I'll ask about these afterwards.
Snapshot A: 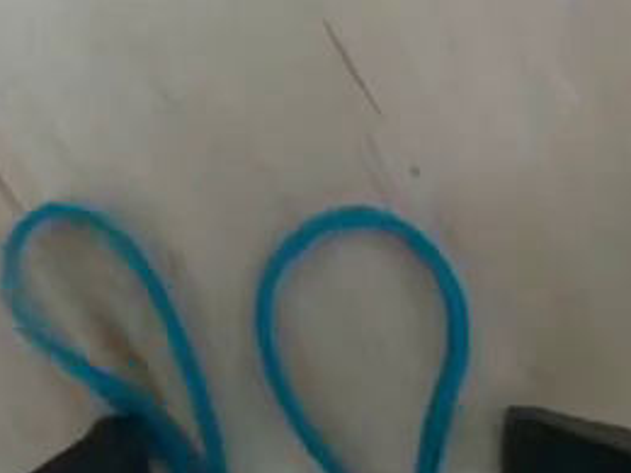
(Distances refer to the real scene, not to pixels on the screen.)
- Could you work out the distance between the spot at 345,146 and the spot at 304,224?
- 1.0 cm.
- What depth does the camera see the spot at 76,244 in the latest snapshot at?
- 8.7 cm.
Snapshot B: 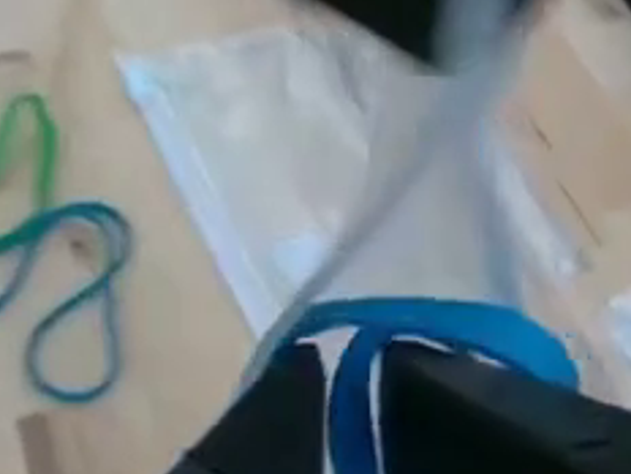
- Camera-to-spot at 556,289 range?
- 37.0 cm.
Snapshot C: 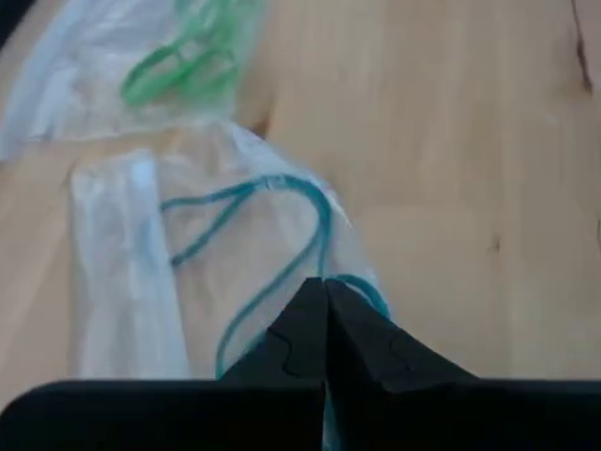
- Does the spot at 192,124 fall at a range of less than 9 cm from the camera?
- No.
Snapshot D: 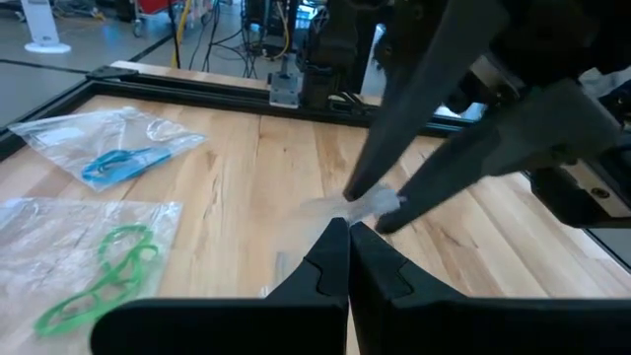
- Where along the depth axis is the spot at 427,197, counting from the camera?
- 10.9 cm.
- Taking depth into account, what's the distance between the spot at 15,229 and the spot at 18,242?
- 2.1 cm.
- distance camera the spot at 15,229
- 27.7 cm.
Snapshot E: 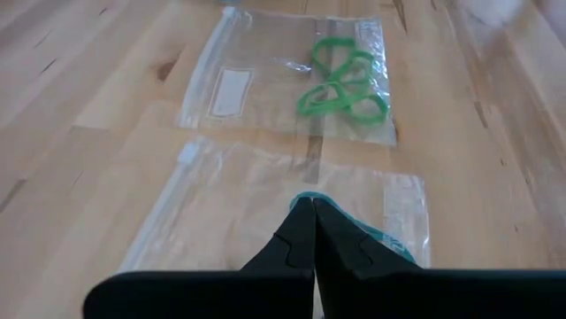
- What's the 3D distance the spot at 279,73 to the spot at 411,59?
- 12.7 cm.
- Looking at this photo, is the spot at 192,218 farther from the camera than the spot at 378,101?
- No.
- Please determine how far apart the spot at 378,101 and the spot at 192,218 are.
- 16.8 cm.
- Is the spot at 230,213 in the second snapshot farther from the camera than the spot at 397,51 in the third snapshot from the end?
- Yes.
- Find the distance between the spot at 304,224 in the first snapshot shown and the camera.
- 8.9 cm.
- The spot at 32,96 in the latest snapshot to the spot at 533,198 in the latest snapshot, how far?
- 36.5 cm.
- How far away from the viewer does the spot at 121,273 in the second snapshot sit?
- 32.3 cm.
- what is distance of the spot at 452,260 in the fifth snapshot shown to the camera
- 15.9 cm.
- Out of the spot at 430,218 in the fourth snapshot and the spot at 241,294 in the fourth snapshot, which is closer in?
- The spot at 241,294 in the fourth snapshot.
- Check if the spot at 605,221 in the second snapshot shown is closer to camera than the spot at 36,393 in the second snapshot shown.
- No.
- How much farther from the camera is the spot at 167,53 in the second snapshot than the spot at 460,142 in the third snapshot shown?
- 23.6 cm.
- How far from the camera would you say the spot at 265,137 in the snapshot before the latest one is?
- 49.5 cm.
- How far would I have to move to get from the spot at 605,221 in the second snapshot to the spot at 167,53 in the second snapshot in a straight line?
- 20.7 cm.
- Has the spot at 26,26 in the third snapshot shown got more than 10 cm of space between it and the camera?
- Yes.
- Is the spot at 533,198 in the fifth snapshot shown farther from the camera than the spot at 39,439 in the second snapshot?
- No.
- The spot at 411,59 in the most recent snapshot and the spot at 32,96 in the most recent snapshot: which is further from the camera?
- The spot at 411,59 in the most recent snapshot.
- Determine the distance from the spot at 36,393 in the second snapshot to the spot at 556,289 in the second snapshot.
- 21.0 cm.
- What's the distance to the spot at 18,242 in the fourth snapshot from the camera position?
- 26.5 cm.
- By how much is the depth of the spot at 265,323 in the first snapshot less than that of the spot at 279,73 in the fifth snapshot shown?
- 15.5 cm.
